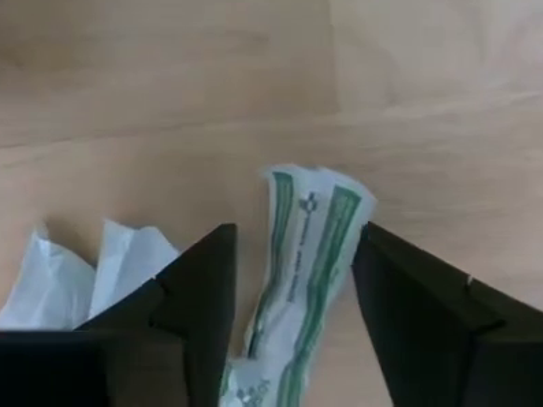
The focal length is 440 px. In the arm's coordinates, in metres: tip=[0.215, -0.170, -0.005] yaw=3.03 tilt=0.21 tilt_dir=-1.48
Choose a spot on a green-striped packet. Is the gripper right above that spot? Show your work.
Green-striped packet: at (302, 243)
Going straight down, the gripper lands at: (294, 237)
Gap right in the image ≈ 0.002 m
Gap up in the image ≈ -0.001 m
Image right, in the arm's axes = (cos(yaw), sin(yaw)) = (cos(3.03), sin(3.03)) = (-0.994, 0.111)
Image up, in the arm's axes = (-sin(yaw), cos(yaw)) = (-0.111, -0.994)
Move = gap right × image right + gap up × image up = 0.002 × (-0.994, 0.111) + (-0.001) × (-0.111, -0.994) = (-0.002, 0.001) m
New position = tip + move = (0.215, -0.170) + (-0.002, 0.001) = (0.213, -0.169) m
Length of the move = √((-0.002)² + 0.001²) = 0.002 m
Lined up (within 0.02 m)? 0.002 < 0.02, so yes
